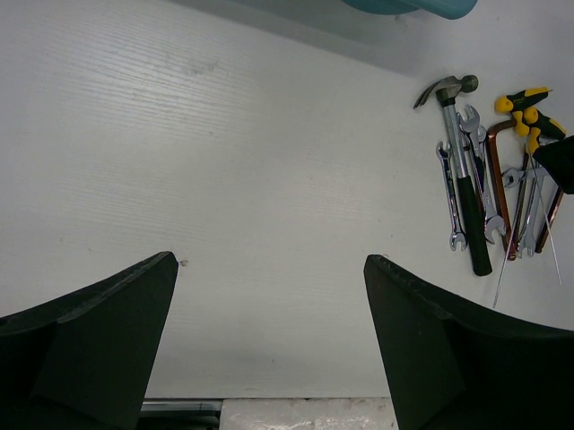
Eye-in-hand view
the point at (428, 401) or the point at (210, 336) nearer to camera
point at (428, 401)
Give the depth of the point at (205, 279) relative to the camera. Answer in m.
0.349
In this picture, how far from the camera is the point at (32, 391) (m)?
0.067
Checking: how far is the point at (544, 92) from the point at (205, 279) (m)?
0.471
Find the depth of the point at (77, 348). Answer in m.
0.081
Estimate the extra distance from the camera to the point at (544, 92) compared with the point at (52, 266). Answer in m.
0.126
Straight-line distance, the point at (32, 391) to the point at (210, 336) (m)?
0.301
